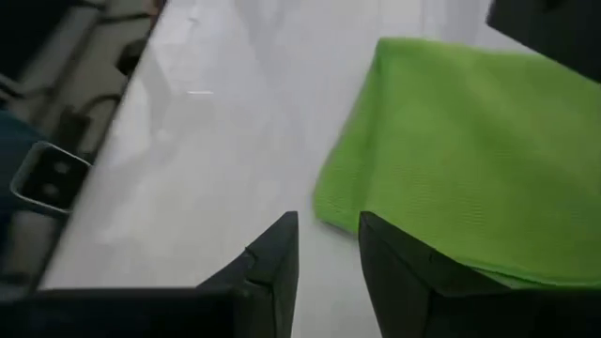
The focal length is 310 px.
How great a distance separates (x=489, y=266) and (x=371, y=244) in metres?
0.10

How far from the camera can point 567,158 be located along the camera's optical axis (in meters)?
0.17

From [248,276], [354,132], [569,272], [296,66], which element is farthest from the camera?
[296,66]

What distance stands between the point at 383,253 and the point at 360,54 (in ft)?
0.64

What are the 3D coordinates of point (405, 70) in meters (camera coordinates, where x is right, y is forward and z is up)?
(0.074, 0.219, 0.071)

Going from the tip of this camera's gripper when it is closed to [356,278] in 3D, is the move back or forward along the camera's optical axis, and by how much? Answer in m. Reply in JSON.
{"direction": "forward", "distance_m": 0.058}

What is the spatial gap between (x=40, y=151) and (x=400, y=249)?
253 mm

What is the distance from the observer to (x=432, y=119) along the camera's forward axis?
19.7cm

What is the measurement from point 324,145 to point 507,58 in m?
0.14

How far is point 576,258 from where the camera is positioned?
0.480 ft

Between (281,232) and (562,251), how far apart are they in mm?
150

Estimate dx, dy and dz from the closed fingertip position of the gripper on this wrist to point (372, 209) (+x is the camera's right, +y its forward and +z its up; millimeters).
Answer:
(30, 70, -5)

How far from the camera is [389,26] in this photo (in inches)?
9.61

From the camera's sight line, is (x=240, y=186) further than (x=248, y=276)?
Yes

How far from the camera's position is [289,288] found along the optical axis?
83mm

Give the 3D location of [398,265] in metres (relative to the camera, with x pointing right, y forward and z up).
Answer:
(0.023, 0.072, -0.023)

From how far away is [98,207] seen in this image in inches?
9.03

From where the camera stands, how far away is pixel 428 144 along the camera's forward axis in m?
0.19

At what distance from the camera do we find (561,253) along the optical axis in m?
0.15

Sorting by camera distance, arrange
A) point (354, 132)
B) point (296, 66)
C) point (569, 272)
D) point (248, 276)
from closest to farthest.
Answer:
1. point (248, 276)
2. point (569, 272)
3. point (354, 132)
4. point (296, 66)

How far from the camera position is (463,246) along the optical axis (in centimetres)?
16.0

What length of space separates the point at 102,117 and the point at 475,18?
31.8cm

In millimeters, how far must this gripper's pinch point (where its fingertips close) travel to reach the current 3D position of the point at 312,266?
76

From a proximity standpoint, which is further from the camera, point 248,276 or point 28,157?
point 28,157

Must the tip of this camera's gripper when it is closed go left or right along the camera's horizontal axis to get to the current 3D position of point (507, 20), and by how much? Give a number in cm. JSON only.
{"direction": "right", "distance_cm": 5.4}

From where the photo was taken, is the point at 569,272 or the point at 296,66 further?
the point at 296,66

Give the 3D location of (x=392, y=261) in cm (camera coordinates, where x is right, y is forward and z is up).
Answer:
(2.3, 7.6, -2.3)
